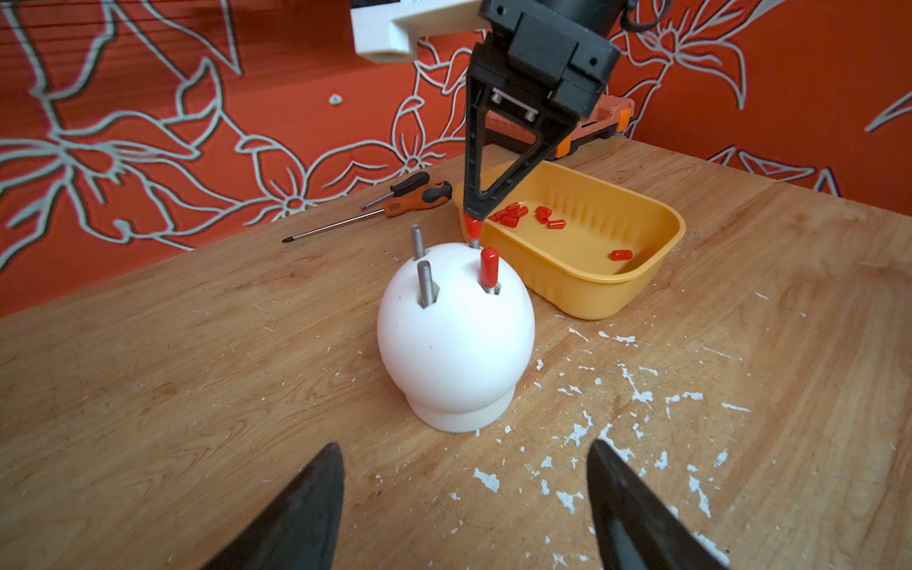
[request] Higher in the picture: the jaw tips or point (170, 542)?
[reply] The jaw tips
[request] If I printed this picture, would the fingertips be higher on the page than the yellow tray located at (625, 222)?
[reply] No
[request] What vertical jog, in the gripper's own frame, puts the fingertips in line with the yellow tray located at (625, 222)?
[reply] 36 mm down
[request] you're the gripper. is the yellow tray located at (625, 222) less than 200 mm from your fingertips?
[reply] No
